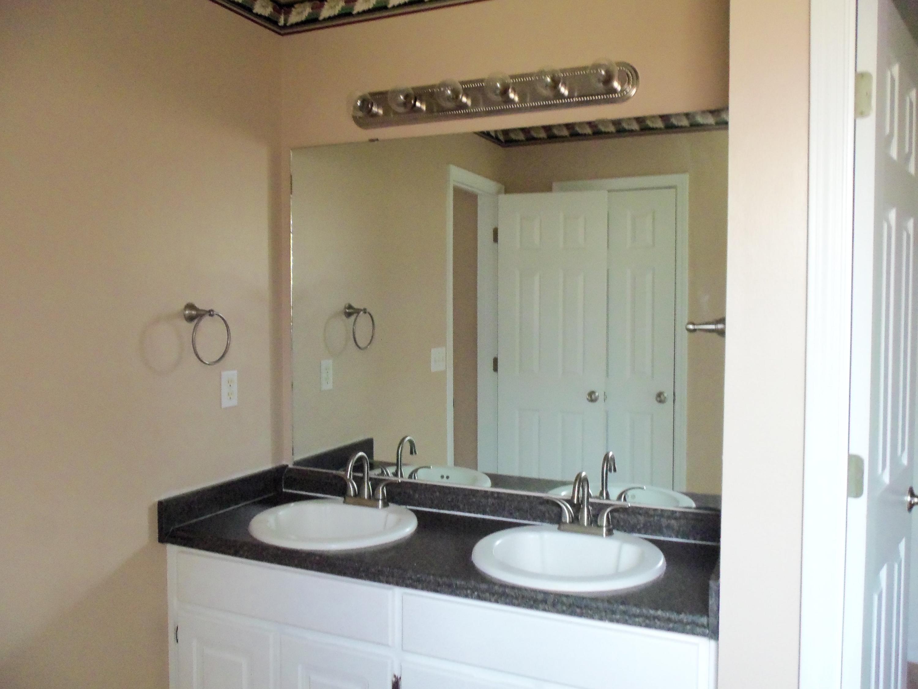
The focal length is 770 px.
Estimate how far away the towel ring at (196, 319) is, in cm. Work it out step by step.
Opposite edges: (191, 302), (209, 365)
Physical size ≈ 19.3 cm
Size in the image = √((209 - 191)² + (365 - 302)²) = 66 px
Depth = focal length × physical size / size in the image = 770 × 19.3 / 66 = 225.2 cm
